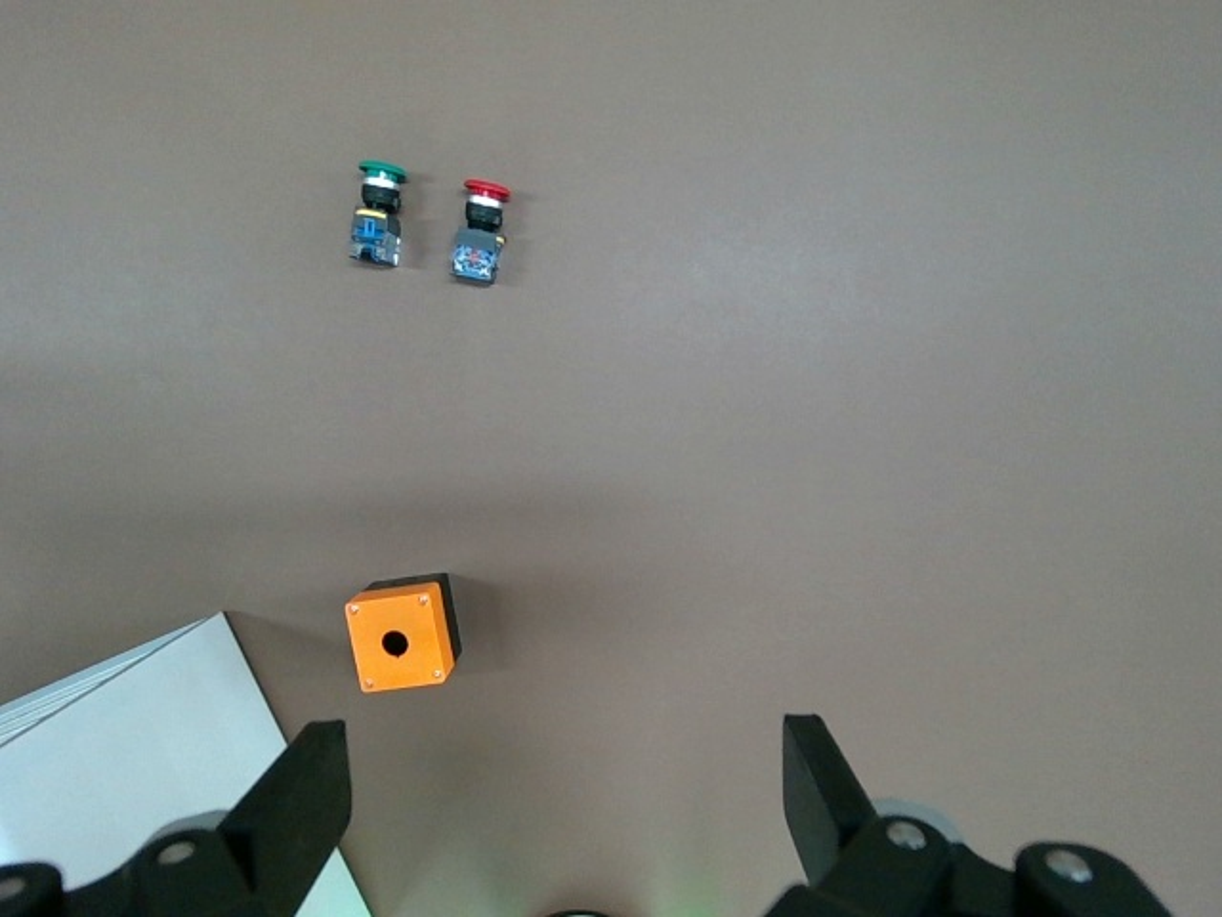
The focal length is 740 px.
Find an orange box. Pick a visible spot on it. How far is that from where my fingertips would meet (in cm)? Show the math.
Where the fingertips would meet: at (566, 730), depth ≈ 16.4 cm
Orange box: at (401, 621), depth ≈ 60.6 cm
Forward = object depth - fingertip depth = 60.6 - 16.4 = 44.2 cm
Right of the fingertips ≈ -16.5 cm
Down from the fingertips ≈ 7.2 cm
Distance = √(forward² + right² + down²) = √(44.2² + (-16.5)² + 7.2²) = 47.7 cm
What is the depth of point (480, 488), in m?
0.655
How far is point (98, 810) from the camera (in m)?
0.460
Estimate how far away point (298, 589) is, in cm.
67.0
